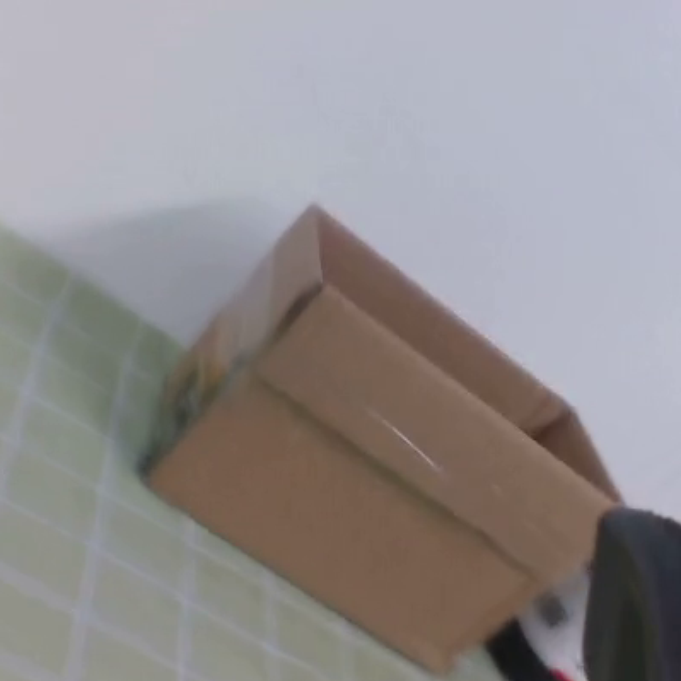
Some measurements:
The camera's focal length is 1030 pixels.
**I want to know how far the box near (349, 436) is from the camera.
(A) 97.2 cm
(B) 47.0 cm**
(B) 47.0 cm

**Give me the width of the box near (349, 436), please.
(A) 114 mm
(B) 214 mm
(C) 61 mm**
(B) 214 mm

